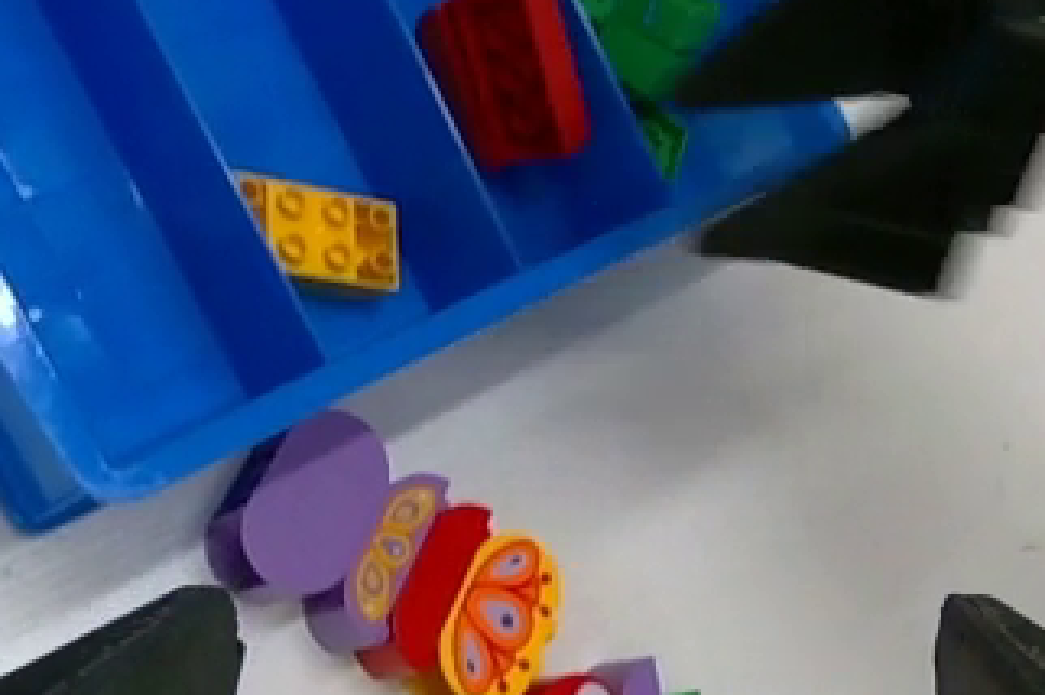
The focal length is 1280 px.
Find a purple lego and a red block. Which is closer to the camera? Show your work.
Purple lego: at (348, 612), depth ≈ 40.3 cm
Red block: at (494, 43), depth ≈ 48.0 cm
Depths: 40.3 < 48.0
Answer: purple lego
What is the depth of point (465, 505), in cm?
43.6
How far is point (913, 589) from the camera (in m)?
0.628
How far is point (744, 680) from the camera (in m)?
0.546
